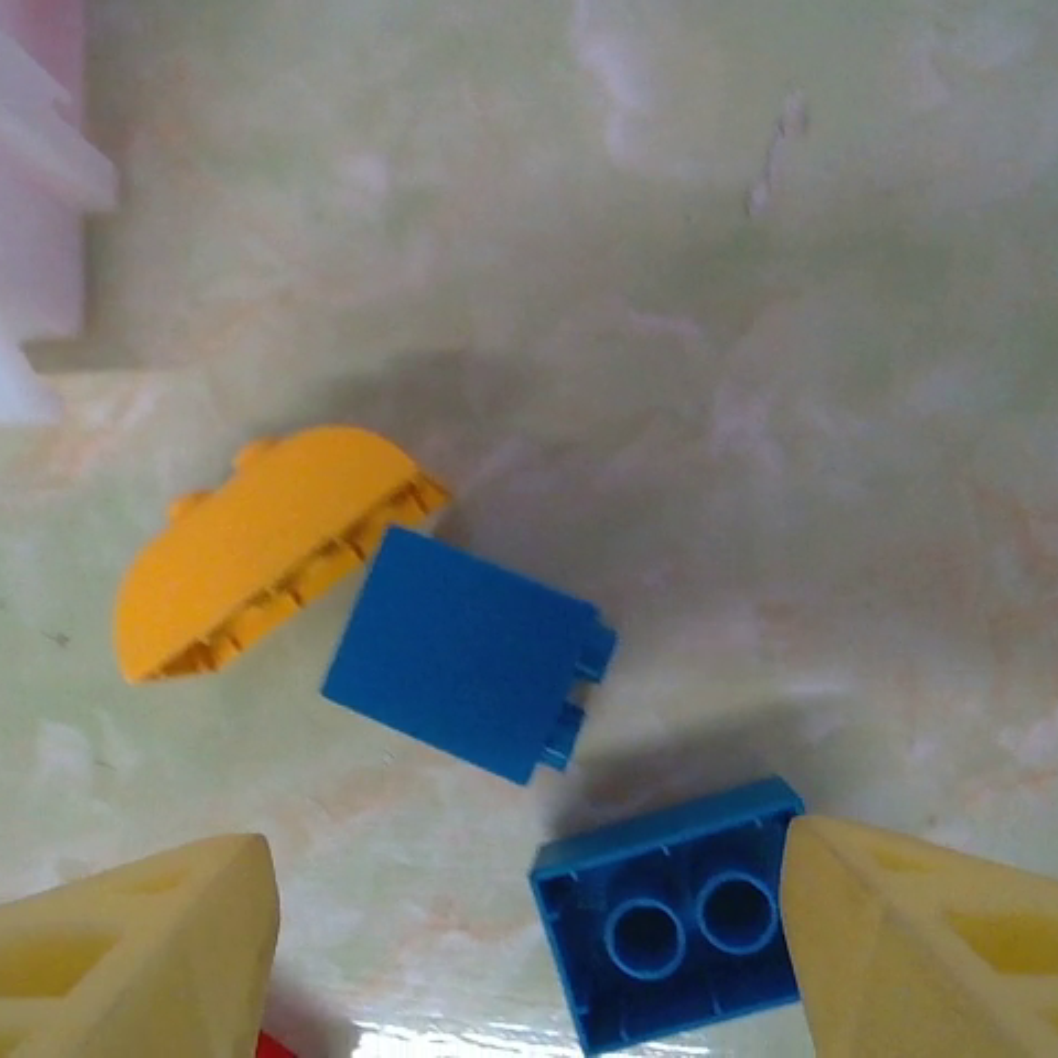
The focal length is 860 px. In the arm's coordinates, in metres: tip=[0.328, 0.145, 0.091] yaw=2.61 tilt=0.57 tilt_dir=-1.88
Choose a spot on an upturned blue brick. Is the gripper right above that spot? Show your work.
Upturned blue brick: pixel (671, 913)
Where the gripper would land: (583, 762)
Gap right in the image ≈ 0.015 m
Gap up in the image ≈ -0.021 m
Image right, in the arm's axes = (cos(yaw), sin(yaw)) = (cos(2.61), sin(2.61)) = (-0.862, 0.507)
Image up, in the arm's axes = (-sin(yaw), cos(yaw)) = (-0.507, -0.862)
Move = gap right * image right + gap up * image up = 0.015 * (-0.862, 0.507) + (-0.021) * (-0.507, -0.862) = (-0.002, 0.026) m
Goal = tip + move = (0.328, 0.145) + (-0.002, 0.026) = (0.326, 0.171) m
Distance to move = sqrt((-0.002)^2 + 0.026^2) = 0.026 m
Lined up (within 0.02 m)? 0.026 >= 0.02, so no
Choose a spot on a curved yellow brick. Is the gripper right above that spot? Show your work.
Curved yellow brick: pixel (252, 554)
Where the gripper would land: (583, 762)
Gap right in the image ≈ -0.054 m
Gap up in the image ≈ 0.040 m
Image right, in the arm's axes = (cos(yaw), sin(yaw)) = (cos(2.61), sin(2.61)) = (-0.862, 0.507)
Image up, in the arm's axes = (-sin(yaw), cos(yaw)) = (-0.507, -0.862)
Move = gap right * image right + gap up * image up = -0.054 * (-0.862, 0.507) + 0.040 * (-0.507, -0.862) = (0.026, -0.062) m
Goal = tip + move = (0.328, 0.145) + (0.026, -0.062) = (0.354, 0.083) m
Distance to move = sqrt(0.026^2 + (-0.062)^2) = 0.067 m
Lined up (within 0.02 m)? 0.067 >= 0.02, so no
